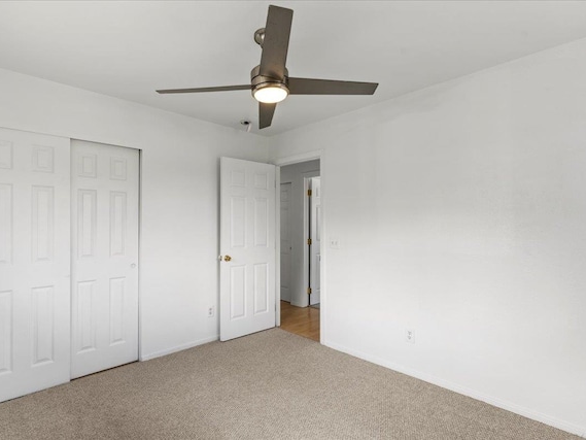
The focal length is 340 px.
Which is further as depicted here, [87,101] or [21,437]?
[87,101]

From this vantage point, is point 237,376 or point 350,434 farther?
point 237,376

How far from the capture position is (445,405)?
2487mm

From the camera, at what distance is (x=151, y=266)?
129 inches

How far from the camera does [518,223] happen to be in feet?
7.94

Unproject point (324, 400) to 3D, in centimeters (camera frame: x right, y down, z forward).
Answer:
(24, 135, 253)

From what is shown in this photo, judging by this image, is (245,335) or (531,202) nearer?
(531,202)

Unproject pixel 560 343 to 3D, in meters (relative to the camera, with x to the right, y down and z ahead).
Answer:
(1.74, 0.80, 2.24)

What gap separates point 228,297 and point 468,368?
7.90 ft

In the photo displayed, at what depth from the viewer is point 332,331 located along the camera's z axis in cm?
363

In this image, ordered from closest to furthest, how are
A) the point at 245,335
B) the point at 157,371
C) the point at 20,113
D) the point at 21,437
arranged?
the point at 21,437 < the point at 20,113 < the point at 157,371 < the point at 245,335

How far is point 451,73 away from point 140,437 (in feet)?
11.0

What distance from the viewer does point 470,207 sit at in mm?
2649

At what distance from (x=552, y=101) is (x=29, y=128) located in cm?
380

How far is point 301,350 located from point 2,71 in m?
3.51

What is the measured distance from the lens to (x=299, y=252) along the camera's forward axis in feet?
17.7

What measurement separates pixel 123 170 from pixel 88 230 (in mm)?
635

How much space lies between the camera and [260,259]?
414 centimetres

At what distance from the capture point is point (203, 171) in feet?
12.2

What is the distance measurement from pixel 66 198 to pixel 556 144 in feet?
12.0

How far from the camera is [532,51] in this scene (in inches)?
91.1

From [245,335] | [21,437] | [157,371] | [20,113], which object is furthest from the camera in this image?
[245,335]

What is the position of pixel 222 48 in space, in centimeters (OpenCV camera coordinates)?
(-46, -113, 220)
